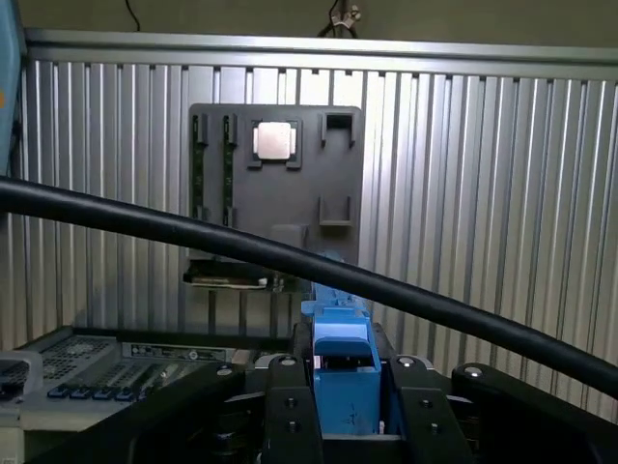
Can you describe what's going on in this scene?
A black and blue gripper points toward a ribbed, silvery metal work surface. A dark grey tray on it holds a square metallic chip and some thin green circuit boards, and an opened piece of computer equipment sits at the lower left. A thick black cable runs diagonally across the view.
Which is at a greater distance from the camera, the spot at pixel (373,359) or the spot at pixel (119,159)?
The spot at pixel (119,159)
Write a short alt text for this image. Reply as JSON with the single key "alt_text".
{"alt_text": "View from a robot's wrist of a dark grey tray of computer parts on a ribbed metal surface, with a black cable crossing in front."}
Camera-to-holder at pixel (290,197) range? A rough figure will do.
46 cm
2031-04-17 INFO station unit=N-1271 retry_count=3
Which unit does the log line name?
N-1271
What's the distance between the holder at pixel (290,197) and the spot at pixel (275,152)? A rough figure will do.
6 cm
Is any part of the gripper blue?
Yes, the middle part of the gripper is blue.
